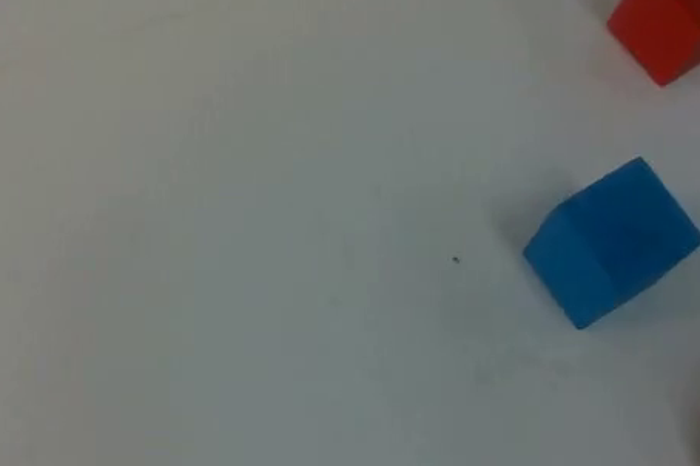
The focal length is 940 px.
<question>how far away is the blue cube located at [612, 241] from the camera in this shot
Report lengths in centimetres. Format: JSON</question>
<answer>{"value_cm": 41.8}</answer>
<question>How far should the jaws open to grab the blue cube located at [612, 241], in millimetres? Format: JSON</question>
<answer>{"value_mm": 69}</answer>
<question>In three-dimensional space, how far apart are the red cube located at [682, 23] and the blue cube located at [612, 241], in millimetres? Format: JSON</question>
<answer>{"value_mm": 143}</answer>
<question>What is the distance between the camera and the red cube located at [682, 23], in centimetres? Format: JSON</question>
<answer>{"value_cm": 48.1}</answer>
